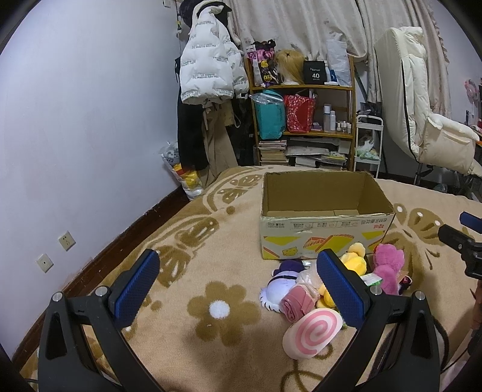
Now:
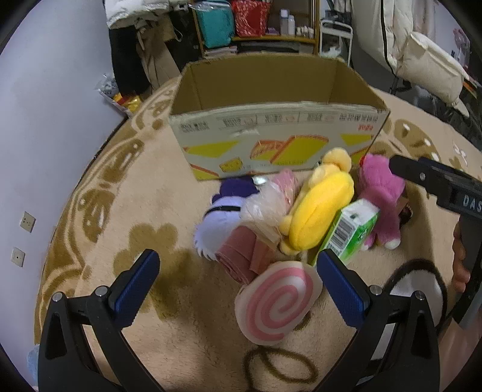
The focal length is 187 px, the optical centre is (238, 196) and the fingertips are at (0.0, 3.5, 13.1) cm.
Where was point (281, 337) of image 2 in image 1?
[315, 352]
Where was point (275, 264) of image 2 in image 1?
[315, 309]
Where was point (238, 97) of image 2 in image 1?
[295, 202]
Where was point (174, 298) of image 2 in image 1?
[240, 331]
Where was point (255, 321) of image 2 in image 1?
[301, 340]
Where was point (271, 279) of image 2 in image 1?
[312, 316]
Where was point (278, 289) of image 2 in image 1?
[316, 322]
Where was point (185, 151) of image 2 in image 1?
[263, 238]
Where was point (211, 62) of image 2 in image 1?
[281, 174]
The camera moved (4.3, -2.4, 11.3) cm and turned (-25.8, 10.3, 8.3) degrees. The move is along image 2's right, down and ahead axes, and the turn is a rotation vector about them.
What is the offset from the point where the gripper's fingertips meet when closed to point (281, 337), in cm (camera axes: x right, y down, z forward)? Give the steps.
Same point in image 1: (315, 352)
Lens distortion: too large to triangulate
Depth by eye ≈ 11.1 cm
Right of the camera ≈ 3.3 cm
Down from the camera ≈ 10.9 cm
Offset = (right, down, depth) - fingertips = (3.3, 10.9, 11.1) - (0.0, 3.5, 13.1) = (3.3, 7.4, -2.0) cm
Between the fingers? no
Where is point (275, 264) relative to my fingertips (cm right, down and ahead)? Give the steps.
Same point in image 1: (315, 309)
Lens distortion: too large to triangulate
Depth by eye ≈ 13.9 cm
Right of the camera ≈ 2.9 cm
Down from the camera ≈ 5.4 cm
Offset = (right, down, depth) - fingertips = (2.9, 5.4, 13.9) - (0.0, 3.5, 13.1) = (2.9, 1.9, 0.8) cm
Between the fingers? no
